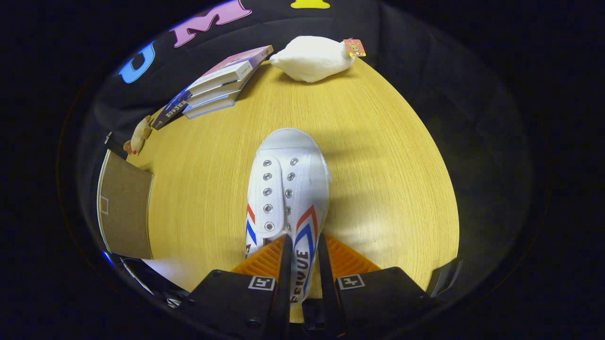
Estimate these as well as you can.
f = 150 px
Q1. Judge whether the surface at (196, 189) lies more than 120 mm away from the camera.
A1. Yep.

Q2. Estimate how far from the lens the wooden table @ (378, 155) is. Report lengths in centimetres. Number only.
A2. 19.0

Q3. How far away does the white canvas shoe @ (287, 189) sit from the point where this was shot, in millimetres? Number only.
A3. 146

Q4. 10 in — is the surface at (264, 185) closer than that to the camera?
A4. Yep.

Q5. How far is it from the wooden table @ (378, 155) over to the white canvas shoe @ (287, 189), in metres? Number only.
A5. 0.130

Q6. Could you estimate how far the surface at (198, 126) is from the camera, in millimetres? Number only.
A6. 289

